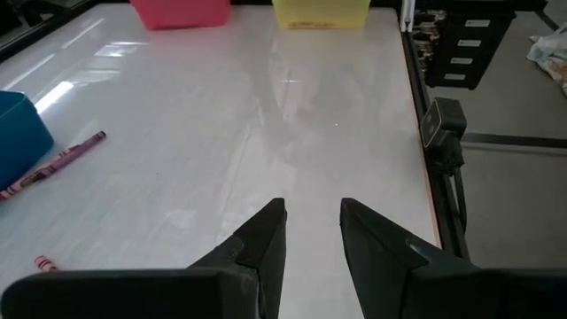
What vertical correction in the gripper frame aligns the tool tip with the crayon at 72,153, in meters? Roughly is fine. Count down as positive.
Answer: 0.05
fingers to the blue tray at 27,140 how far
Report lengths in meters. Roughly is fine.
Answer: 0.38
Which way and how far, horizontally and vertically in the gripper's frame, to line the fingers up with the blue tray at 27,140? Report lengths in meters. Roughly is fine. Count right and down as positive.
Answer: [-0.31, 0.03]
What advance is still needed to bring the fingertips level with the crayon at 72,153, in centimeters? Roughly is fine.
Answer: 22
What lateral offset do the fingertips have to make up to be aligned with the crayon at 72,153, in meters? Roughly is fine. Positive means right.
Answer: -0.26
